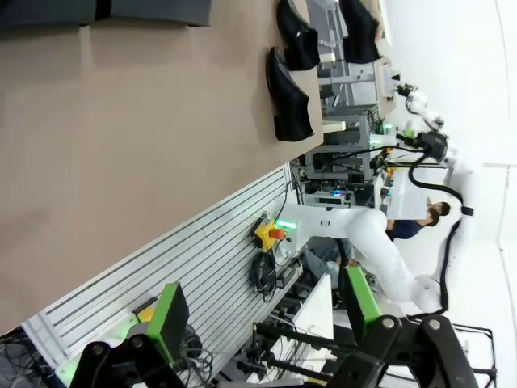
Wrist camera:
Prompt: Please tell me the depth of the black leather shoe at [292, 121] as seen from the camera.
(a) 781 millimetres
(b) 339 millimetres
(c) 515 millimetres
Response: (a)

